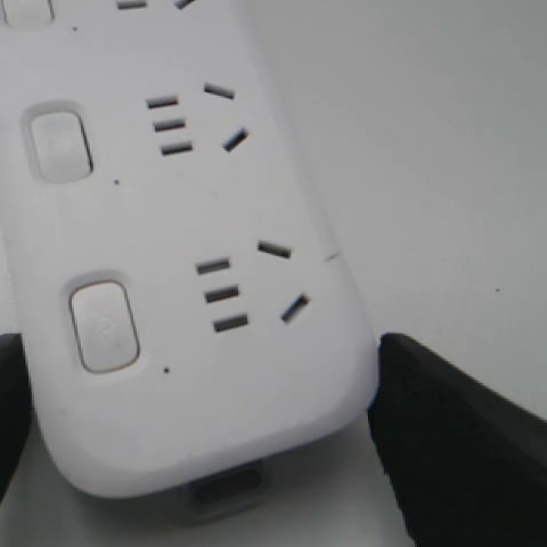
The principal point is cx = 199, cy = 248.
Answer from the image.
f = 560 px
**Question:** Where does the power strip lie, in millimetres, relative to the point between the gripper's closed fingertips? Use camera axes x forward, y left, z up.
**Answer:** (-20, 2, 15)

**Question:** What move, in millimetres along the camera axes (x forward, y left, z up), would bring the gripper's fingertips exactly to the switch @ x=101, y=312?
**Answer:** (-20, 19, 20)

